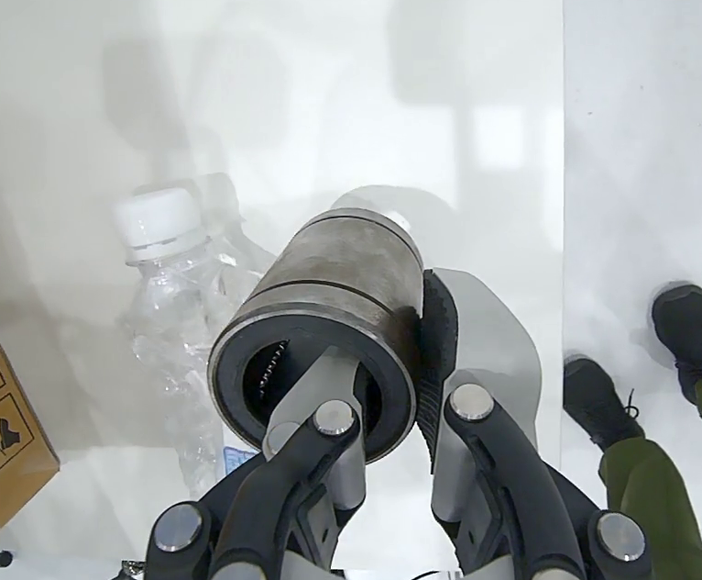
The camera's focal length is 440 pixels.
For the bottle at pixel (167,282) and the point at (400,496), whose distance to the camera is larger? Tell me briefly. The more distant is the point at (400,496).
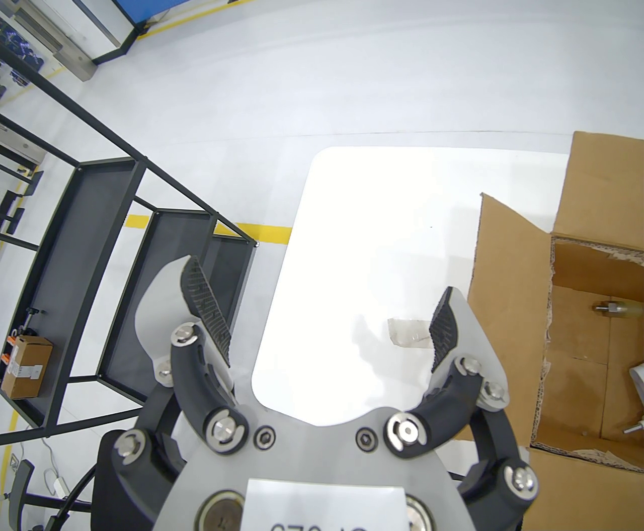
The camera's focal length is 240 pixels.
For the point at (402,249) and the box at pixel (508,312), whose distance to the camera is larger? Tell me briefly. The more distant is the point at (402,249).
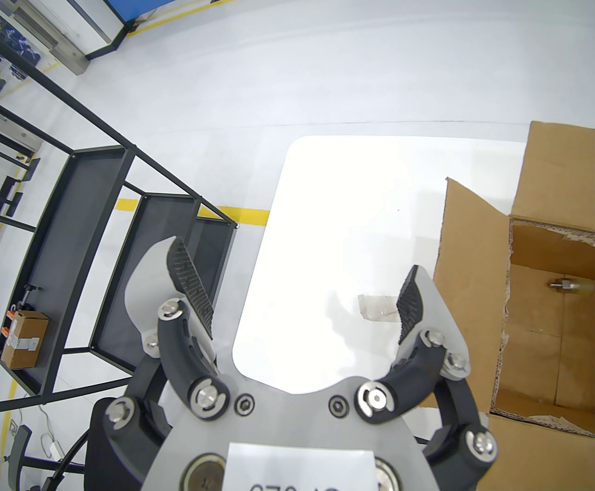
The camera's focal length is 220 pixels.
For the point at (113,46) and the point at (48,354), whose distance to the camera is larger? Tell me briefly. The more distant is the point at (113,46).
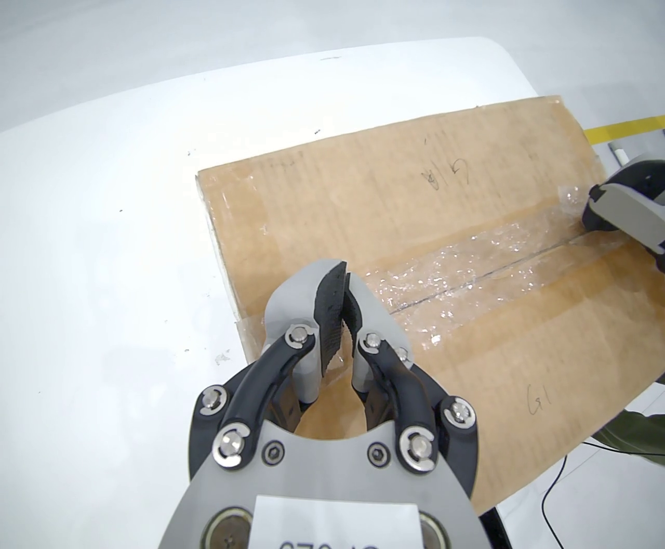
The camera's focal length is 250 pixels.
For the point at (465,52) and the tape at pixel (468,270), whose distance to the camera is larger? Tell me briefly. The more distant is the point at (465,52).
